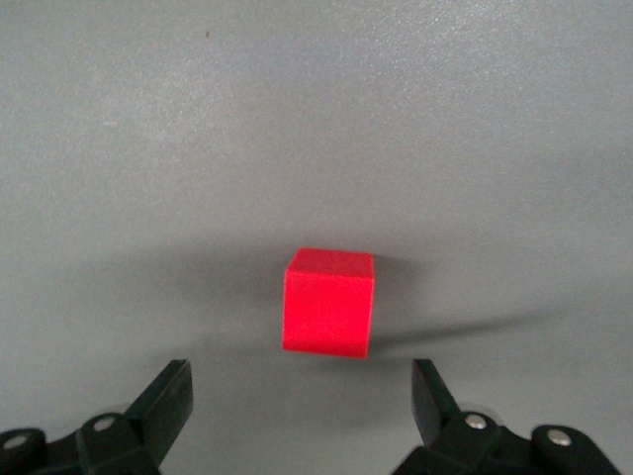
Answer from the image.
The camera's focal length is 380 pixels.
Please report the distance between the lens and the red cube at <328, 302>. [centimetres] Estimated at 14.5 centimetres.
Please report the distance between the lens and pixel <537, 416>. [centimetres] Estimated at 18.7 centimetres.
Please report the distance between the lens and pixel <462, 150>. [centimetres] Estimated at 16.4 centimetres.
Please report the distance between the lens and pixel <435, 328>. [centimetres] Estimated at 18.2 centimetres.
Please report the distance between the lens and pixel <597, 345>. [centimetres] Estimated at 17.6 centimetres.
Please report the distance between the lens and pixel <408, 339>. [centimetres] Estimated at 18.5 centimetres.
